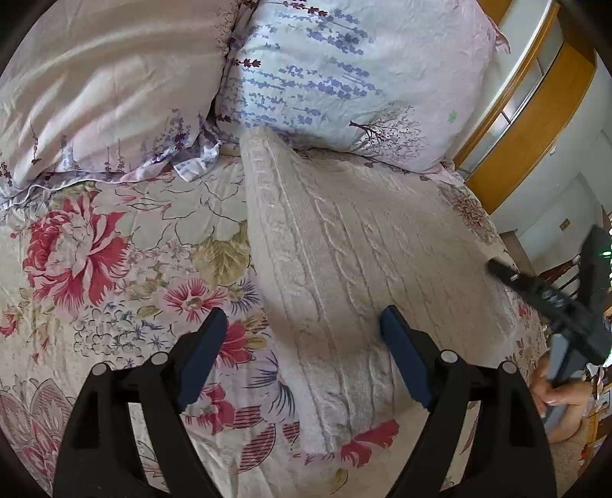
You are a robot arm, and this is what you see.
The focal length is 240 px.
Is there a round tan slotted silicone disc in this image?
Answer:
Nope.
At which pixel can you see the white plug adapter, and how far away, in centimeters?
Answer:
There isn't a white plug adapter in this view.
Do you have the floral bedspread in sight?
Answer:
Yep.
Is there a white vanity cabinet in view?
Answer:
Nope.
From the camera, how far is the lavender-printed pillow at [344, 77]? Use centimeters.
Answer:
Its depth is about 19.8cm.
